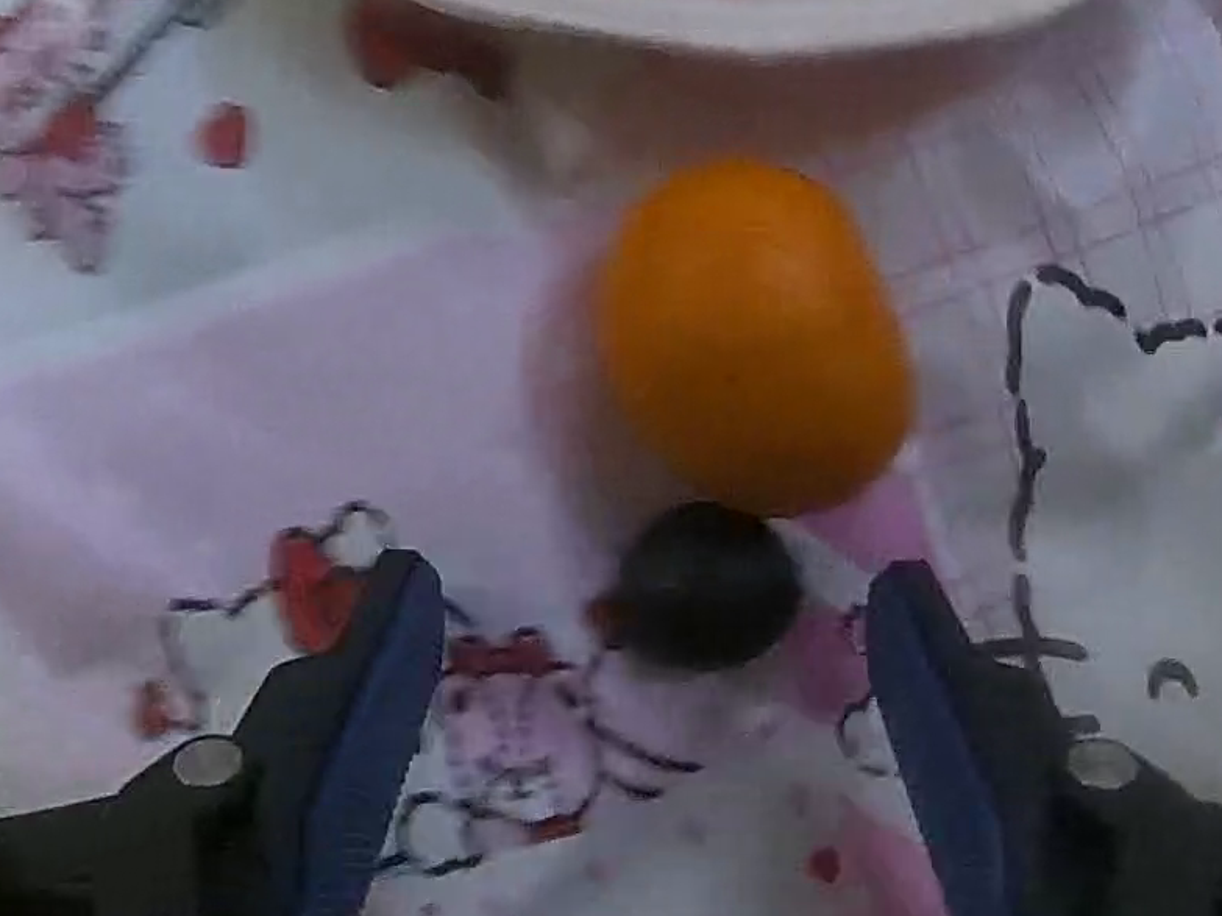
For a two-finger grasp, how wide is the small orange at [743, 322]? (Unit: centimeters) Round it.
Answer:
I'd put it at 3 centimeters.
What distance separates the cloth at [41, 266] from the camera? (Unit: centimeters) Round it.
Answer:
It's about 13 centimeters away.
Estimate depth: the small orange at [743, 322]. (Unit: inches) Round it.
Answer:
Roughly 4 inches.
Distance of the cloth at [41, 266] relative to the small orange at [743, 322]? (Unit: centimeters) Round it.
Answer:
11 centimeters
